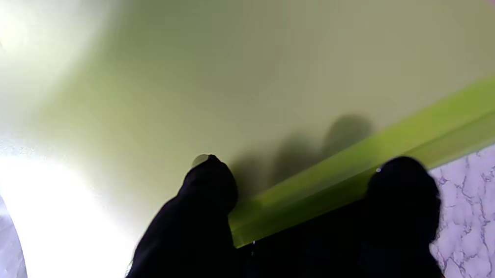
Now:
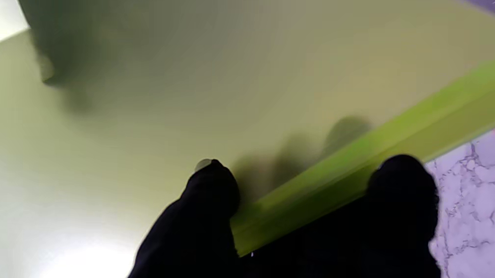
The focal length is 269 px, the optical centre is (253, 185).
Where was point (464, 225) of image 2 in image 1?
out of view
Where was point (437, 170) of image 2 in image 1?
hidden
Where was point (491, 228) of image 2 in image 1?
out of view
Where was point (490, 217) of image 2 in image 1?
out of view
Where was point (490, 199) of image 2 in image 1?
out of view
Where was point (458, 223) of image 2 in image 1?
out of view
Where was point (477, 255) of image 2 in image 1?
out of view
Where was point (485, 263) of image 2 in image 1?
out of view
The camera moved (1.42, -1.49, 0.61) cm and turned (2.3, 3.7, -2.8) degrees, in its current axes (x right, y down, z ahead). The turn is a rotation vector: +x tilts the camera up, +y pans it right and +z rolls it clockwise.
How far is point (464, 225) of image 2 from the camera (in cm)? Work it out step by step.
Match in image 1: out of view, so can't triangulate
Depth: about 27.8 cm
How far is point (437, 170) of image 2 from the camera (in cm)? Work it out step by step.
Match in image 1: hidden, so can't triangulate
Depth: about 29.4 cm
